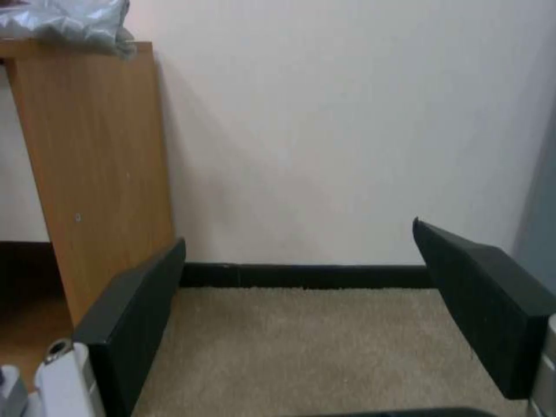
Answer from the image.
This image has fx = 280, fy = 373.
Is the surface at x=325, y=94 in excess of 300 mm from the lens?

yes

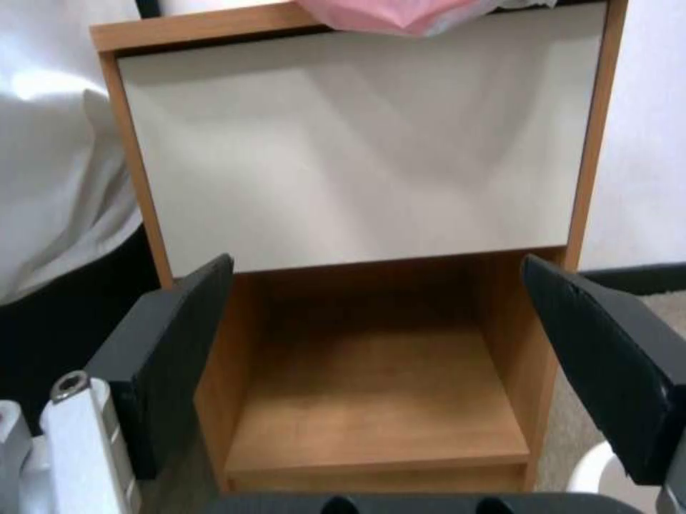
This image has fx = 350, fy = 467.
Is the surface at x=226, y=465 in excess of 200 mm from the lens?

yes

